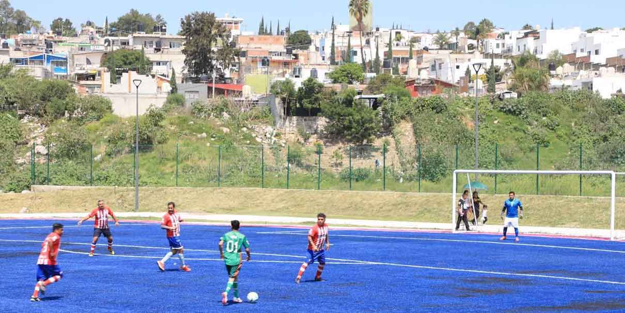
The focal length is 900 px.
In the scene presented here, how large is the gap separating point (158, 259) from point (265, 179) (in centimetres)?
3659

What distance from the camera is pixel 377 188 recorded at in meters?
62.4

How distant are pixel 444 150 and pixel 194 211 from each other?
1889 centimetres

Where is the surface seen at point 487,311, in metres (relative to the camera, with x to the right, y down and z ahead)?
(3.85, 3.41, 19.73)

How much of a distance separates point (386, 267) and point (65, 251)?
488 inches

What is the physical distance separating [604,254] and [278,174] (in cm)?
3741

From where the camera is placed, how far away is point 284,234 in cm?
4069

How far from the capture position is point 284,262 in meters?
29.2

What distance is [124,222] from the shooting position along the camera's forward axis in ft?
156

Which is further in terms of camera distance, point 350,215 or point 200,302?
point 350,215

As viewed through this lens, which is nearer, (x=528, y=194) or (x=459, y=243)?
(x=459, y=243)

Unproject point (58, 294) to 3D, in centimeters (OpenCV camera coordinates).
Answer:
(-623, 338, 2203)

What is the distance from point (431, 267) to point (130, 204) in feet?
115

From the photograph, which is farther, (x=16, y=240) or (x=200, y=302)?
(x=16, y=240)

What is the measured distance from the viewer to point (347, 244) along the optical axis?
35.4 m

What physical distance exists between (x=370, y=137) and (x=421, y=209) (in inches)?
1006

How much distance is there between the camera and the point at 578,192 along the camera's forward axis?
179 ft

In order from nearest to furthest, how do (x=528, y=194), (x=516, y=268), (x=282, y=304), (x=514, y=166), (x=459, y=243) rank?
1. (x=282, y=304)
2. (x=516, y=268)
3. (x=459, y=243)
4. (x=528, y=194)
5. (x=514, y=166)

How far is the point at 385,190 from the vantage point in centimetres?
6109

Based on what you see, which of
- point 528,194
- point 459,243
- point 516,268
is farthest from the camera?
point 528,194

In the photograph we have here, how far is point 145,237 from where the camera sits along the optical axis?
38219 millimetres

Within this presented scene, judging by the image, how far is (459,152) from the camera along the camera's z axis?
213ft

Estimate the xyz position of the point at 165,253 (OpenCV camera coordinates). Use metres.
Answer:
(-5.23, 3.44, 31.86)
